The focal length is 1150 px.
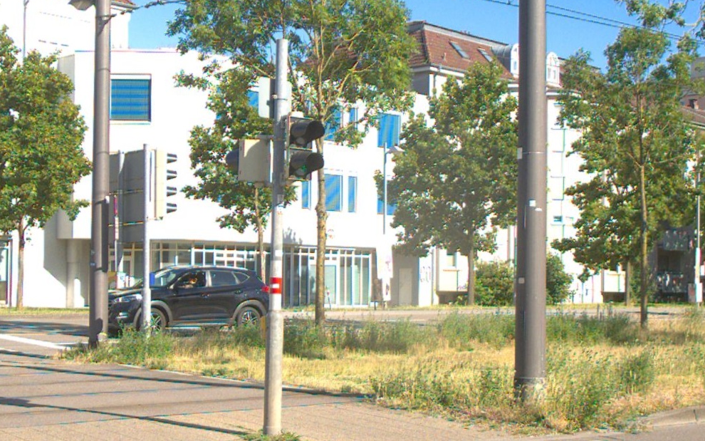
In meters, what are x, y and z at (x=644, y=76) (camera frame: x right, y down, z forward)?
(7.57, -3.57, 30.77)

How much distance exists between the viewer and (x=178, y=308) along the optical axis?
26.5 meters

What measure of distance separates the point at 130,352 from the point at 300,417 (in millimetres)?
8005

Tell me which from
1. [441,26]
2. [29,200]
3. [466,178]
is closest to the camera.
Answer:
[29,200]

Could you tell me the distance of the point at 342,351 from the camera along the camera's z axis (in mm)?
20594

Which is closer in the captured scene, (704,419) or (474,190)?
(704,419)

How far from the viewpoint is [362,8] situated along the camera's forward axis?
916 inches

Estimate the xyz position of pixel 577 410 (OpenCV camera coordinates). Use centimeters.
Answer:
(227, 183, 1174)

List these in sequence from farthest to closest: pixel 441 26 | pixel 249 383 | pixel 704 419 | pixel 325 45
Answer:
pixel 441 26 > pixel 325 45 > pixel 249 383 > pixel 704 419

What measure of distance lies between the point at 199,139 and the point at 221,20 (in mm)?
20964

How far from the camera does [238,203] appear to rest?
42388 millimetres

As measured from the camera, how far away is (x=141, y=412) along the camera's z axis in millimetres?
11740

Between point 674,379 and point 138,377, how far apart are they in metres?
7.13

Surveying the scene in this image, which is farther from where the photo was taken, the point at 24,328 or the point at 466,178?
the point at 466,178

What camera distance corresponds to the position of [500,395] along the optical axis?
1274cm

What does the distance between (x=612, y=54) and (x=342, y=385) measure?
746 inches

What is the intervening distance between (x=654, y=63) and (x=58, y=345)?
16236mm

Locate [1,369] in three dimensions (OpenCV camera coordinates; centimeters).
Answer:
(-527, 213, 1692)

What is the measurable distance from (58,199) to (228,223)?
6.41 m

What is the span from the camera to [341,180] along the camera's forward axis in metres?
57.8

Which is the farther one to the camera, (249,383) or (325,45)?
(325,45)

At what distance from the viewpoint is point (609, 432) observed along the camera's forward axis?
11.6 m

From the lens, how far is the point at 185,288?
87.1 ft
